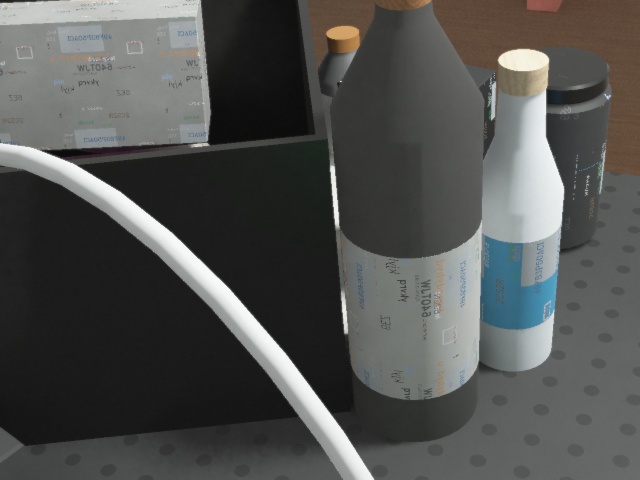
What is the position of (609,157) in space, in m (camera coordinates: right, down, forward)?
(0.775, -0.221, 2.594)

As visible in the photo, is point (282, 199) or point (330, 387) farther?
point (330, 387)

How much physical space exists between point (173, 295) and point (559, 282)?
33.0 cm

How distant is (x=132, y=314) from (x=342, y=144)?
0.597 feet

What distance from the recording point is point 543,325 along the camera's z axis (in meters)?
0.682

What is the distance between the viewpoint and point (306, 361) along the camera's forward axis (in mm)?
650

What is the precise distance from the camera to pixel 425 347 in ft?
1.979

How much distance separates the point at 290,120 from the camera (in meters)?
0.988

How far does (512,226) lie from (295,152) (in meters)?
0.161

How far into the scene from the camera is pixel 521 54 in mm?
596

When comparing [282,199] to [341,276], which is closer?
[282,199]

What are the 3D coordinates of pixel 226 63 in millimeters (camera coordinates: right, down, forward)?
(-91, -172, 947)

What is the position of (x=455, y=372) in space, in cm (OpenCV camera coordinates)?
(8.7, 8.5, 62.5)

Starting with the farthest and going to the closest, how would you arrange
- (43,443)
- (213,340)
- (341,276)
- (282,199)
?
(341,276)
(43,443)
(213,340)
(282,199)

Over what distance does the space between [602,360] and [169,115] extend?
373 millimetres

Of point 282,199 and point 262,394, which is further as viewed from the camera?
point 262,394

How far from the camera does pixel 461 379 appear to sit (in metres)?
0.633

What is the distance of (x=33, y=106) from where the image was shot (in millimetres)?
740

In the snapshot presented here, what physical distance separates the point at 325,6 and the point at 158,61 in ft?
9.708

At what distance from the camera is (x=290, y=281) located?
0.610 metres

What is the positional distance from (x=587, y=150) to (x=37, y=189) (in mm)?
420

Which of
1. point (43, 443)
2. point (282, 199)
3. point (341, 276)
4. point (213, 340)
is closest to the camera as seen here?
point (282, 199)

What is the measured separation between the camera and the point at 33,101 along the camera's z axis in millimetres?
738
